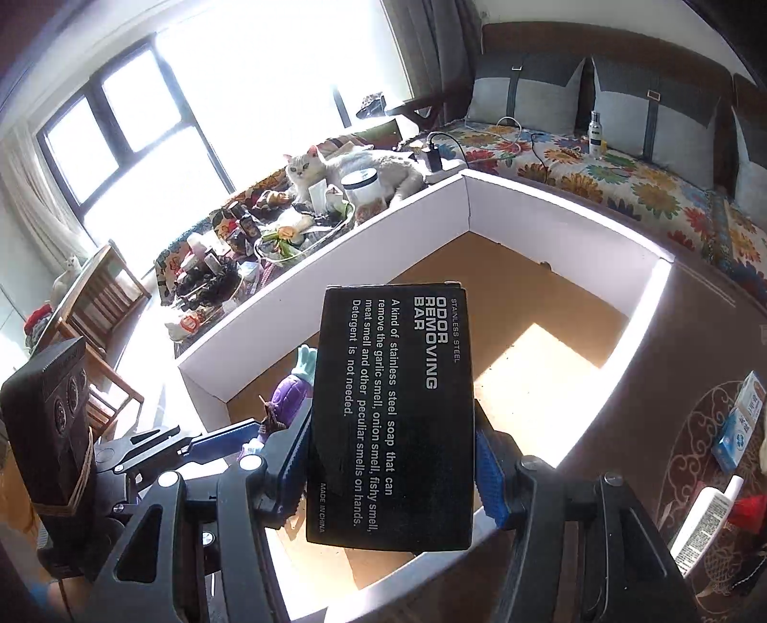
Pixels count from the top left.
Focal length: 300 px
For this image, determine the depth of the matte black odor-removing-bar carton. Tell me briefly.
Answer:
Its depth is about 4.1 inches.
